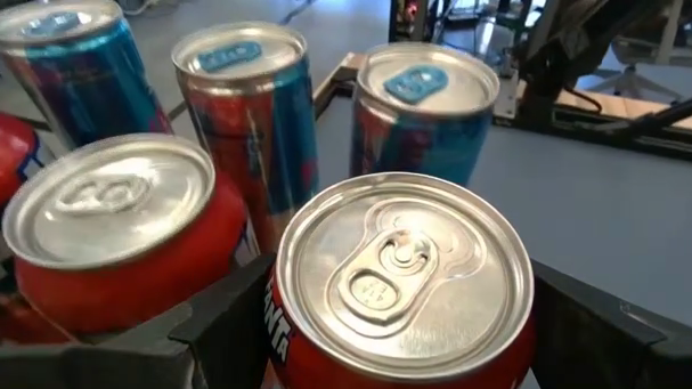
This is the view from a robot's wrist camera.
> Looking at the wrist camera feed, what's the up/down separation between the red can near x=125, y=229 and the gripper's pointing line in mm?
18 millimeters up.
> From the fingertips, how would one move along the gripper's axes to arrive at the blue can near x=63, y=40 in mm?
132 millimeters left, 69 millimeters up and 68 millimeters forward.
> Report the depth value at the red can near x=125, y=229. (Unit: mm)
Approx. 94 millimeters.
> Which way is the red can near x=125, y=229 from the gripper, left or right?
Left.
